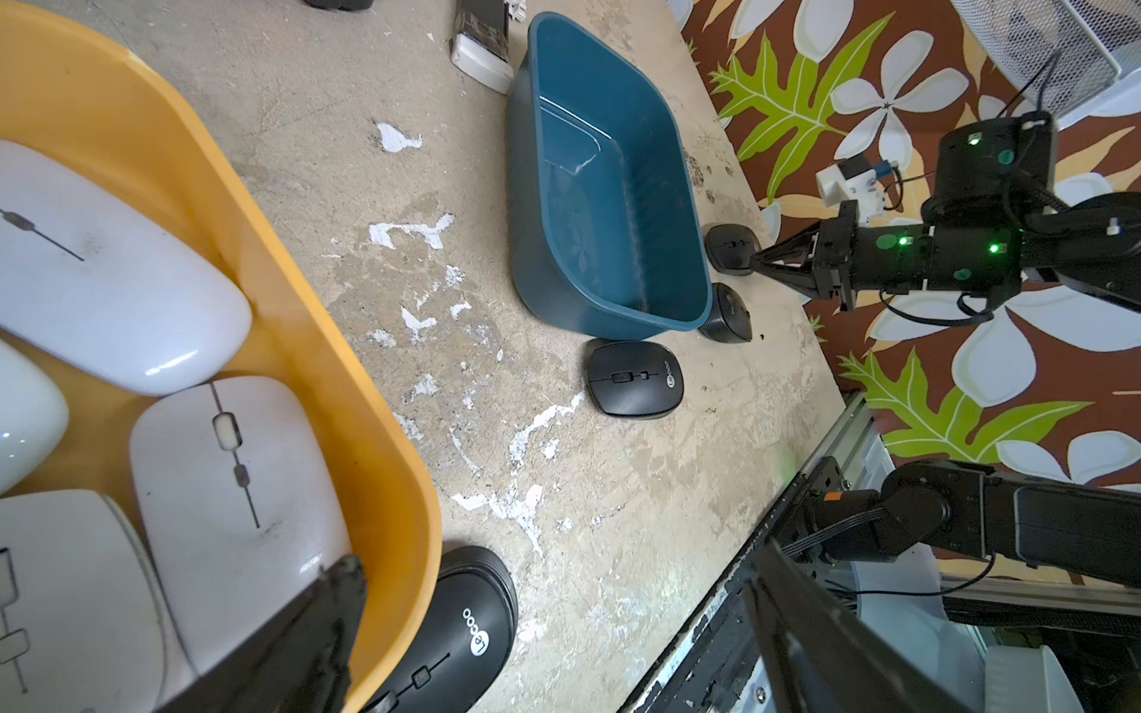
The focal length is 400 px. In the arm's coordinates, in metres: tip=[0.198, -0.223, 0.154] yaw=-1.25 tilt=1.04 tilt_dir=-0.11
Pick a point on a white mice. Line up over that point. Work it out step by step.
White mice: pixel (243, 521)
Going straight down, the gripper lands at: (448, 563)
Gap right in the image ≈ -0.068 m
Gap up in the image ≈ 0.013 m
Image right, in the arm's axes = (cos(yaw), sin(yaw)) = (cos(-1.25), sin(-1.25)) = (0.315, -0.949)
Image up, in the arm's axes = (-sin(yaw), cos(yaw)) = (0.949, 0.315)
Move = gap right × image right + gap up × image up = -0.068 × (0.315, -0.949) + 0.013 × (0.949, 0.315) = (-0.009, 0.069) m
Target = tip + move = (0.198, -0.223) + (-0.009, 0.069) = (0.189, -0.154) m
Length of the move = √((-0.009)² + 0.069²) = 0.070 m
Lined up before moving (within 0.02 m)? 0.070 ≥ 0.02, so no
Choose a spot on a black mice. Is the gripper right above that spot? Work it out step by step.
Black mice: pixel (636, 384)
Going straight down, the gripper lands at: (448, 563)
Gap right in the image ≈ 0.147 m
Gap up in the image ≈ 0.110 m
Image right, in the arm's axes = (cos(yaw), sin(yaw)) = (cos(-1.25), sin(-1.25)) = (0.315, -0.949)
Image up, in the arm's axes = (-sin(yaw), cos(yaw)) = (0.949, 0.315)
Move = gap right × image right + gap up × image up = 0.147 × (0.315, -0.949) + 0.110 × (0.949, 0.315) = (0.151, -0.105) m
Target = tip + move = (0.198, -0.223) + (0.151, -0.105) = (0.349, -0.328) m
Length of the move = √(0.151² + (-0.105)²) = 0.184 m
Lined up (within 0.02 m)? 0.184 ≥ 0.02, so no
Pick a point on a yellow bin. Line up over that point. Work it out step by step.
Yellow bin: pixel (140, 122)
Going straight down, the gripper lands at: (448, 563)
Gap right in the image ≈ -0.136 m
Gap up in the image ≈ 0.148 m
Image right, in the arm's axes = (cos(yaw), sin(yaw)) = (cos(-1.25), sin(-1.25)) = (0.315, -0.949)
Image up, in the arm's axes = (-sin(yaw), cos(yaw)) = (0.949, 0.315)
Move = gap right × image right + gap up × image up = -0.136 × (0.315, -0.949) + 0.148 × (0.949, 0.315) = (0.098, 0.176) m
Target = tip + move = (0.198, -0.223) + (0.098, 0.176) = (0.296, -0.047) m
Length of the move = √(0.098² + 0.176²) = 0.201 m
Lined up before moving (within 0.02 m)? 0.201 ≥ 0.02, so no
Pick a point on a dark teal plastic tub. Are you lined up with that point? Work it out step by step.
Dark teal plastic tub: pixel (608, 258)
Going straight down, the gripper lands at: (448, 563)
Gap right in the image ≈ 0.144 m
Gap up in the image ≈ 0.229 m
Image right, in the arm's axes = (cos(yaw), sin(yaw)) = (cos(-1.25), sin(-1.25)) = (0.315, -0.949)
Image up, in the arm's axes = (-sin(yaw), cos(yaw)) = (0.949, 0.315)
Move = gap right × image right + gap up × image up = 0.144 × (0.315, -0.949) + 0.229 × (0.949, 0.315) = (0.263, -0.065) m
Target = tip + move = (0.198, -0.223) + (0.263, -0.065) = (0.461, -0.288) m
Length of the move = √(0.263² + (-0.065)²) = 0.271 m
Lined up (within 0.02 m)? 0.271 ≥ 0.02, so no
